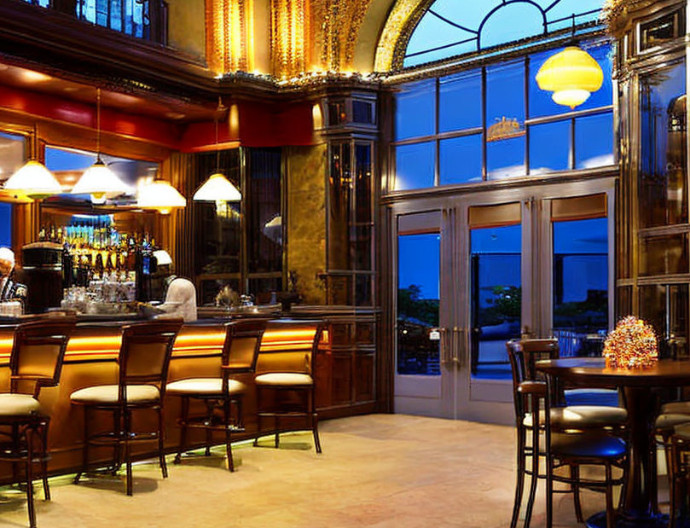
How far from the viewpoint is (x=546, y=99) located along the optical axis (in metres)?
8.02

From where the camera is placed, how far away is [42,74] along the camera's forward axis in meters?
7.65

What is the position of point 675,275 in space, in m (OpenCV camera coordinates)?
(2.48, 0.09, 6.01)

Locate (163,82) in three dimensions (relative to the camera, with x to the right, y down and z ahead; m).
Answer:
(-1.99, -1.98, 8.61)

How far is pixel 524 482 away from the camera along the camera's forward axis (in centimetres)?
563

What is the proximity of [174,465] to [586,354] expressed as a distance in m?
3.99

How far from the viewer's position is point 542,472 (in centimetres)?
613

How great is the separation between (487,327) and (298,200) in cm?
266

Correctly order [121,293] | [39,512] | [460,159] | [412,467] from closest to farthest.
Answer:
[39,512], [412,467], [121,293], [460,159]

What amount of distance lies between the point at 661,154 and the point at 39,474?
520 centimetres

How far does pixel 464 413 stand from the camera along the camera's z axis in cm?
854

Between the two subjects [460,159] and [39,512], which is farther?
[460,159]

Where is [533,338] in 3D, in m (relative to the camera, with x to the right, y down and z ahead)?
(1.91, 0.76, 8.04)

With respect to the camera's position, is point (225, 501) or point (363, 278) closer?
point (225, 501)

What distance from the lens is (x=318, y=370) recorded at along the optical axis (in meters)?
8.56

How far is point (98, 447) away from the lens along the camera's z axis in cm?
575

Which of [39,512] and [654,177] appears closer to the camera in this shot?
[39,512]

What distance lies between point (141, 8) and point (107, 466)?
5.31 meters

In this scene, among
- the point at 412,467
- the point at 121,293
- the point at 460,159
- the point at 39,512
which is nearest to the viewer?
the point at 39,512

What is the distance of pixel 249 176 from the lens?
934cm

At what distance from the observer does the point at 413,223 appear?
29.7 feet

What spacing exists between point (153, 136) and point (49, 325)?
5.03m

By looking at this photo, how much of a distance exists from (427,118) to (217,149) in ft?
8.22
